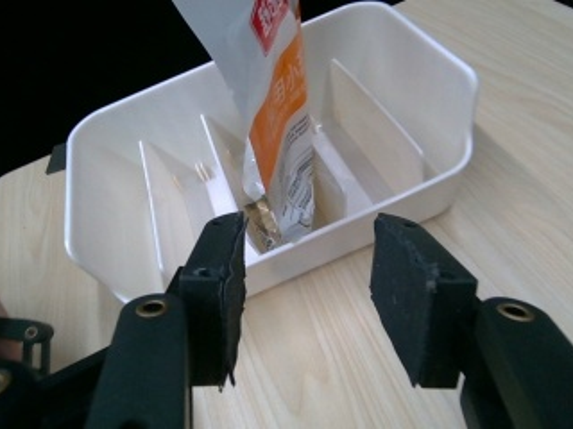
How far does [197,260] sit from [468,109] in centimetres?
19.4

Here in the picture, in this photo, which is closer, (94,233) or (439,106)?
(94,233)

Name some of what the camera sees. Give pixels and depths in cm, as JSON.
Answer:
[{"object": "bin", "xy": [394, 201], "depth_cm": 21.7}]

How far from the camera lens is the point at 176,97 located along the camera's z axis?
0.904ft

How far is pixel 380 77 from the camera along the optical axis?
0.970 ft

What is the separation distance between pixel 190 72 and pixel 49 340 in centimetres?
18.8

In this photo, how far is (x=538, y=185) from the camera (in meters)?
0.26

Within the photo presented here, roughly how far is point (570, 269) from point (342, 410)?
14.9cm

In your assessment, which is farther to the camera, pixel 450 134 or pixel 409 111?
pixel 409 111

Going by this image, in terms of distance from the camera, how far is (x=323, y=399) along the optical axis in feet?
0.69

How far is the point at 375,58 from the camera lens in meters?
0.29

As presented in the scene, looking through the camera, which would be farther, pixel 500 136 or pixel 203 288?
pixel 500 136

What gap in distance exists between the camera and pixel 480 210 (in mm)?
258

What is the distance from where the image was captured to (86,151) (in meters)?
0.26

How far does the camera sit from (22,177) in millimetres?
404

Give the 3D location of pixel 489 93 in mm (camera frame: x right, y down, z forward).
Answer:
(164, -97, 319)

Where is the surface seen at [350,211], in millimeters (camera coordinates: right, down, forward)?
(45, -2, 281)

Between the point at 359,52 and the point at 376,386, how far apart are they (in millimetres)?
233
